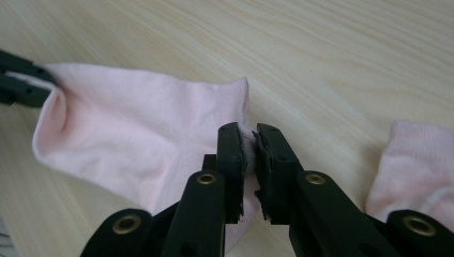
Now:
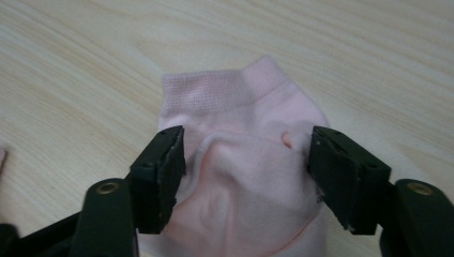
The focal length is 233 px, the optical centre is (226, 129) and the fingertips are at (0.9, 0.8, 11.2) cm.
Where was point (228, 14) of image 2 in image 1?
[420, 69]
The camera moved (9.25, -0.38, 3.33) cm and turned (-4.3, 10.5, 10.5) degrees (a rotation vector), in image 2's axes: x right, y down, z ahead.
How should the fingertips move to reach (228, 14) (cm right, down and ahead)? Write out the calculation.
Same point in image 1: (420, 69)
Lens distortion: small
With the camera's turn undone = (420, 69) rotated by (4.3, -10.5, -10.5) degrees = (347, 30)
Shift in x = 347 - 228 = 119 px
Pixels from centre = 347 - 226 = 121 px
Depth = (focal length × move right - pixels from centre × move ahead) / shift = (233 × 9.25 - 121 × 3.33) / 119 = (2155.25 - 402.93) / 119 = 1752.32 / 119 = 14.7 cm
Right of the camera = (x - centre x) × depth / focal length = (228 - 226) × 14.7 / 233 = 0.1 cm
Down from the camera = (y - centre y) × depth / focal length = (14 - 129) × 14.7 / 233 = -7.3 cm
From the fingertips = (right, down, depth) - fingertips = (0.1, -7.3, 14.7) - (0.9, 0.8, 11.2) = (-0.8, -8.1, 3.5) cm
Between the fingers? no
